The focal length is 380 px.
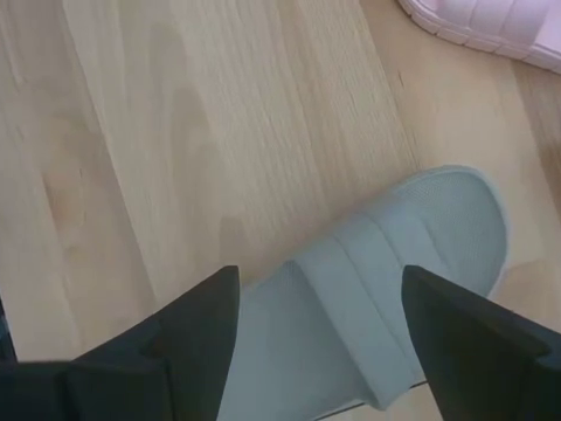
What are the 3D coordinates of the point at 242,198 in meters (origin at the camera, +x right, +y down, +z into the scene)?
(-0.030, -0.010, 0.305)

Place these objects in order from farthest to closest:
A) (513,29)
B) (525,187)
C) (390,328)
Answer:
1. (525,187)
2. (513,29)
3. (390,328)

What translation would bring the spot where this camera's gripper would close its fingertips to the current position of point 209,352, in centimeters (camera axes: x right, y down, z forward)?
(-2.7, 0.9, -3.2)

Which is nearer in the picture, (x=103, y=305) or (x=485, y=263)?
(x=485, y=263)

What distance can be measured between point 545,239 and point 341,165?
6.91 inches

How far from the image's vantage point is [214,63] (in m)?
0.309

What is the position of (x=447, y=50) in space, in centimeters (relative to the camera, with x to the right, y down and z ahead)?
(13.6, -13.0, 30.6)

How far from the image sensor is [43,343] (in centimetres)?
30.5

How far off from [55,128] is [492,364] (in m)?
0.342

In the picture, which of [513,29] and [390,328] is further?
[513,29]

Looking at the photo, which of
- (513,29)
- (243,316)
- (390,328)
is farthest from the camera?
(513,29)

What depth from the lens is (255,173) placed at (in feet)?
1.003

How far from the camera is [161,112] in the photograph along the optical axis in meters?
0.309

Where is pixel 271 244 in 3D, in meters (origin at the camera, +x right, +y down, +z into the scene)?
(-0.007, 0.027, 0.303)

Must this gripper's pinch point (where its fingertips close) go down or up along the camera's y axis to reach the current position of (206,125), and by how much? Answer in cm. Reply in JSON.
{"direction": "up", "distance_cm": 8.7}

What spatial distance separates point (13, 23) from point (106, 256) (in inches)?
8.12

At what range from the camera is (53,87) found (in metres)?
0.312

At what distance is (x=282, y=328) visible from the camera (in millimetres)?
225

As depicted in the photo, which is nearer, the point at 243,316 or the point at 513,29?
the point at 243,316

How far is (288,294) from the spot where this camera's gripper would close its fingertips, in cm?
12.1

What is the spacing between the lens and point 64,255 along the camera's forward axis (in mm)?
307

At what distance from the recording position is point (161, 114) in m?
0.309

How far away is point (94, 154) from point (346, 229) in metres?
0.219

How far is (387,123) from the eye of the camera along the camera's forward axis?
12.03 inches

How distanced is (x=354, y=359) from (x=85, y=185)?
246 mm

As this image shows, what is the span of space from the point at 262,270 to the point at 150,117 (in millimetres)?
153

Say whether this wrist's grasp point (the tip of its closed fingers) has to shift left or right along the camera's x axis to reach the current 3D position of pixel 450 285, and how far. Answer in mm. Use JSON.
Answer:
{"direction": "right", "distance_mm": 28}
